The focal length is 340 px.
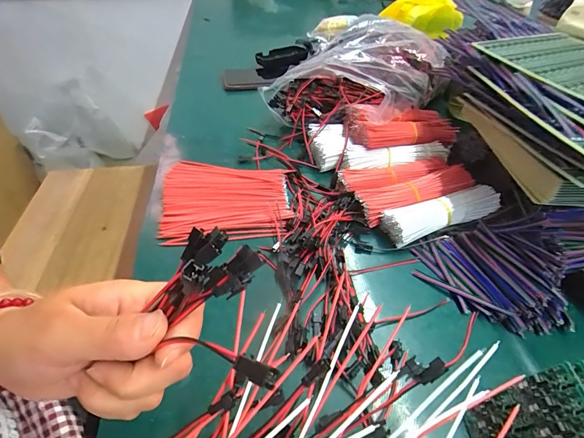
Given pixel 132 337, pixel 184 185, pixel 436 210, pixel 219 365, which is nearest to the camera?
pixel 132 337

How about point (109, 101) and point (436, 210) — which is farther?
point (109, 101)

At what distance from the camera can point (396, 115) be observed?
1.521 ft

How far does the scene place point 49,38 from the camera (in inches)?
52.52

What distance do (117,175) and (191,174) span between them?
0.460 meters

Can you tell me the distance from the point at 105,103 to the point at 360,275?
64.14 inches

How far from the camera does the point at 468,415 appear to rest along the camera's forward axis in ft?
0.855

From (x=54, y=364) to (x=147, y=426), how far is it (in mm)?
122

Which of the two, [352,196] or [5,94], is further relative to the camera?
[5,94]

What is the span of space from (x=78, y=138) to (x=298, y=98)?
1286mm

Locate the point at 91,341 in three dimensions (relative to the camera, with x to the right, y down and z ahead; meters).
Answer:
(-0.094, 0.058, 0.161)

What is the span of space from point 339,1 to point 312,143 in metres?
0.818

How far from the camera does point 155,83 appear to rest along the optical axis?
1.499m

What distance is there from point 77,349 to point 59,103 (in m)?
1.607

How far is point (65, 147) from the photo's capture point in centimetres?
139.1

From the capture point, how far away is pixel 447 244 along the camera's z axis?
0.379 metres

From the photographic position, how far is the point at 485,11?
42.8 centimetres

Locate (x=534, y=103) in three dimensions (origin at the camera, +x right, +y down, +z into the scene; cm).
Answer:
(22.2, -10.6, 31.3)

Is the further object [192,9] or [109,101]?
[109,101]

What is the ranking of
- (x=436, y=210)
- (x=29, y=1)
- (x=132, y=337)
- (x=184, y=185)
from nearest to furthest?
(x=132, y=337) → (x=436, y=210) → (x=184, y=185) → (x=29, y=1)

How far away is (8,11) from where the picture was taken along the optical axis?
1243 millimetres

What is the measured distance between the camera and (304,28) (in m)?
1.106

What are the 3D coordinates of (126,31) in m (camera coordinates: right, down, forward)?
(-0.665, -0.758, 1.381)
